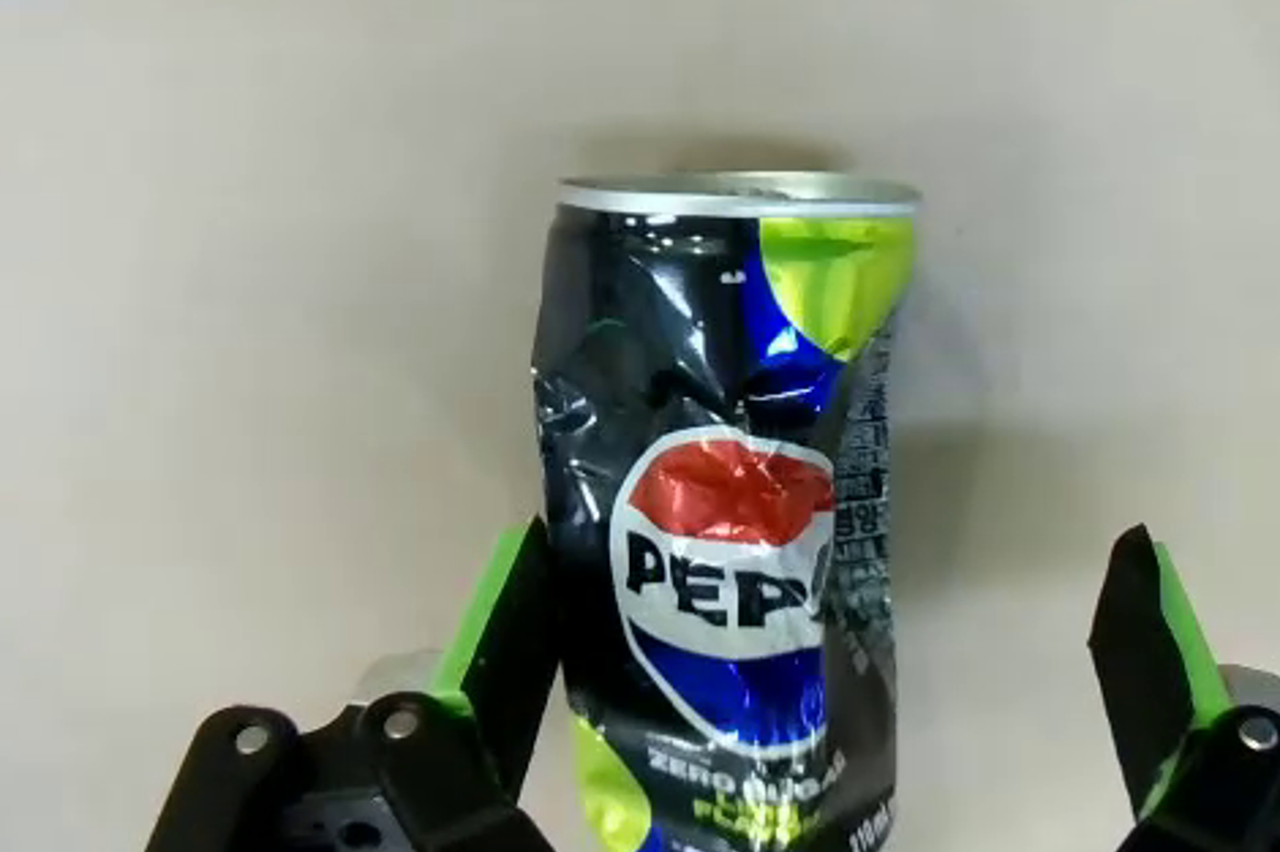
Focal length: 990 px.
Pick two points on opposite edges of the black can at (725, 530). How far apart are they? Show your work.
Actual size: about 4.9 cm
Endpoints: (547, 524), (885, 536)
Size in the image = sqrt((885 - 547)^2 + (536 - 524)^2) = 338 px
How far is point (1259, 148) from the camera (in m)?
0.169
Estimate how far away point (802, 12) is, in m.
0.161
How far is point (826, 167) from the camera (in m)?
0.165
